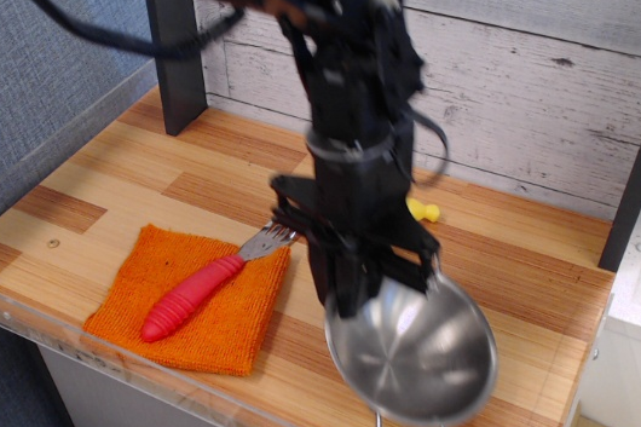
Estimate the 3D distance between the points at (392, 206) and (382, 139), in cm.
4.6
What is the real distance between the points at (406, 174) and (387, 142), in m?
0.042
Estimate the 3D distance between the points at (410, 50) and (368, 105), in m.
0.031
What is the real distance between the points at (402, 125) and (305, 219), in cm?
7.8
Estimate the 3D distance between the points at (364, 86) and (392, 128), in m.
0.040
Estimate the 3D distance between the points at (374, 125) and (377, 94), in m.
0.014
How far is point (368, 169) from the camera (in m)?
0.334
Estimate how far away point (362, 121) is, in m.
0.314
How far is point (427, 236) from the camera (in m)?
0.346
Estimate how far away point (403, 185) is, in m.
0.367
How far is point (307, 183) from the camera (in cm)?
38.5
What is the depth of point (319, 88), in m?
0.314
